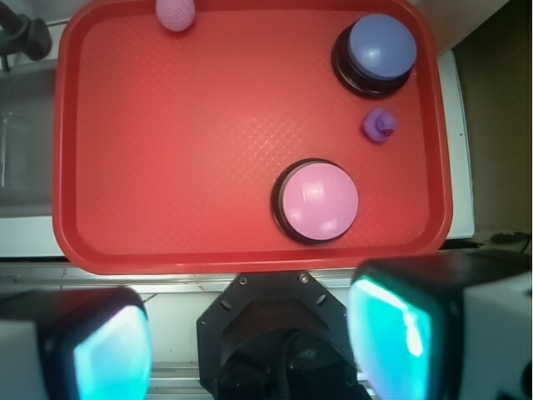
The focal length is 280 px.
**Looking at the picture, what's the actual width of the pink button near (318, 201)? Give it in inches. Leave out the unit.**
2.8

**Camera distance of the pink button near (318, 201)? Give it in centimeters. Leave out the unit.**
25.2

